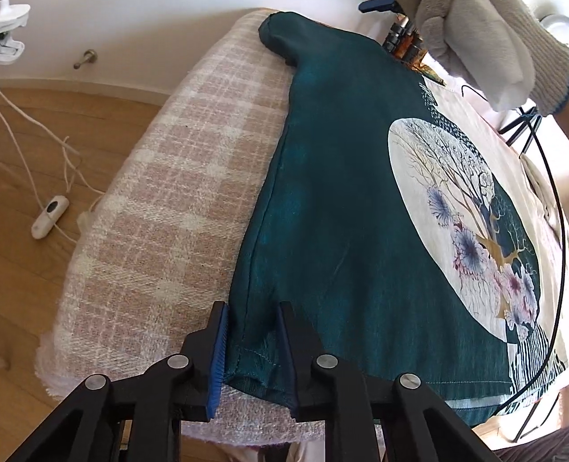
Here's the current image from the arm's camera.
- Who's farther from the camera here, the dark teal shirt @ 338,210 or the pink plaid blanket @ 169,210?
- The dark teal shirt
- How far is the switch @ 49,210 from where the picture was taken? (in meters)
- 0.411 m
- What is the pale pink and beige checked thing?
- A plaid blanket
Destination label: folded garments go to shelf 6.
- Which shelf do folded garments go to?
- Folded garments go to shelf 6.
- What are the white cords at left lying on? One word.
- Floor
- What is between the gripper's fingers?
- Edge of the dark teal garment
